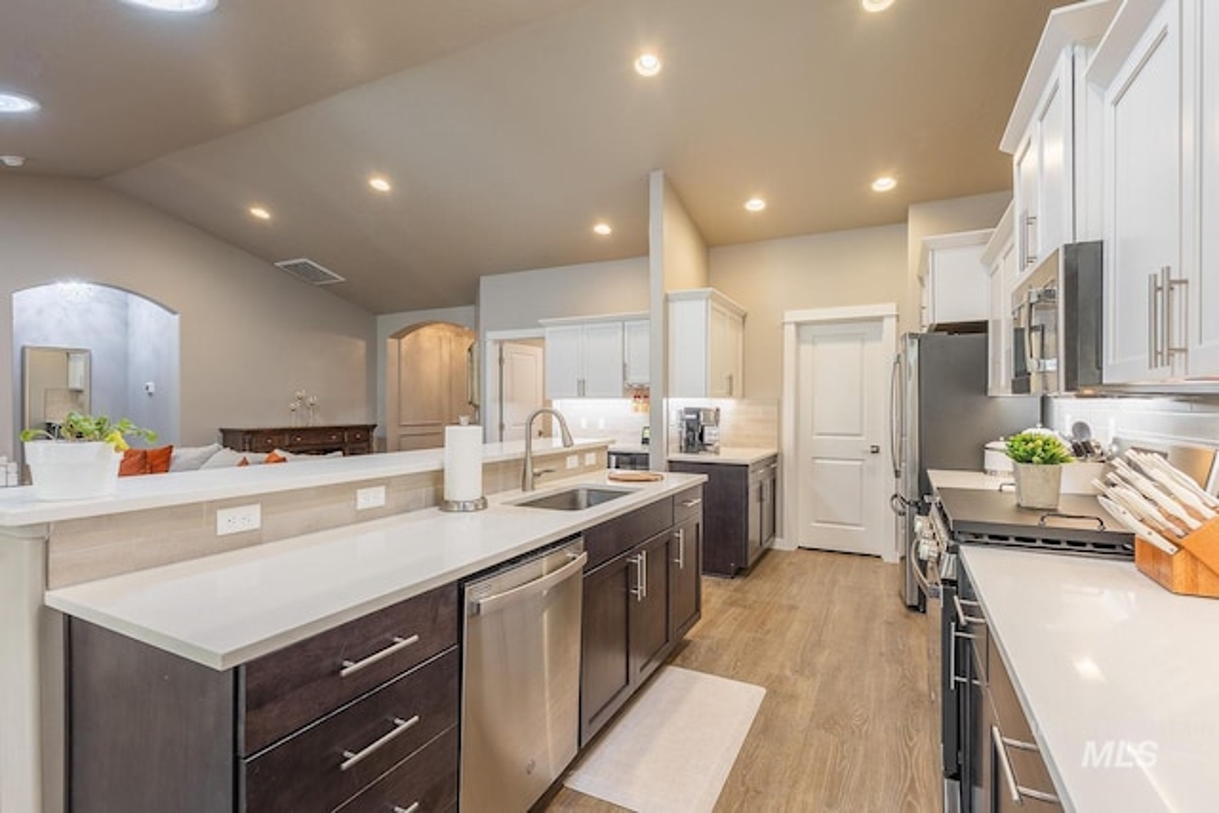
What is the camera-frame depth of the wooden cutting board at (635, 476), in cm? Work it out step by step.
Opposite edges: (607, 476), (663, 477)
Physical size across the line of sight ≈ 31.3 cm
Apparent size = √((663 - 607)² + (477 - 476)²) = 56 px
Focal length ≈ 570 px
Depth = focal length · physical size / apparent size = 570 · 31.3 / 56 = 318.6 cm
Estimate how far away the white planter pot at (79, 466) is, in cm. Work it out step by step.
Opposite edges: (25, 459), (121, 459)
Physical size across the line of sight ≈ 22.3 cm
Apparent size = 121 - 25 = 96 px
Depth = focal length · physical size / apparent size = 570 · 22.3 / 96 = 132.4 cm
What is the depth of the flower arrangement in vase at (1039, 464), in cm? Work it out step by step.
Opposite edges: (1039, 428), (1039, 510)
Physical size across the line of sight ≈ 27.4 cm
Apparent size = 510 - 428 = 82 px
Depth = focal length · physical size / apparent size = 570 · 27.4 / 82 = 190.5 cm
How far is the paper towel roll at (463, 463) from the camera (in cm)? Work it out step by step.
Opposite edges: (463, 425), (463, 503)
Physical size across the line of sight ≈ 30.1 cm
Apparent size = 503 - 425 = 78 px
Depth = focal length · physical size / apparent size = 570 · 30.1 / 78 = 220.0 cm
